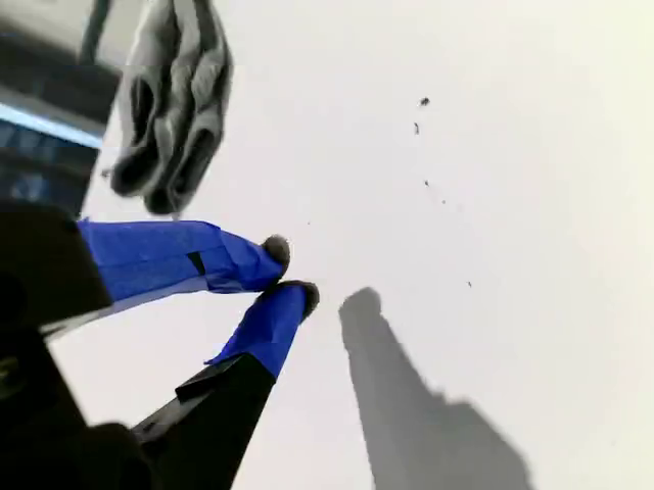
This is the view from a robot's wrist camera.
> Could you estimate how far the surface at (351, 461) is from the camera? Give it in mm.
It's 147 millimeters away.
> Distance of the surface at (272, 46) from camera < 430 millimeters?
yes
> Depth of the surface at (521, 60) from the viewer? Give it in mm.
Somewhere near 127 millimeters.
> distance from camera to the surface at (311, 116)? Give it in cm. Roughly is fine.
Looks like 20 centimeters.
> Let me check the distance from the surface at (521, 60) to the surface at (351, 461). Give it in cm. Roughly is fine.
Looks like 13 centimeters.
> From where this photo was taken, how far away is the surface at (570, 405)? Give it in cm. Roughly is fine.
Its depth is about 10 centimeters.
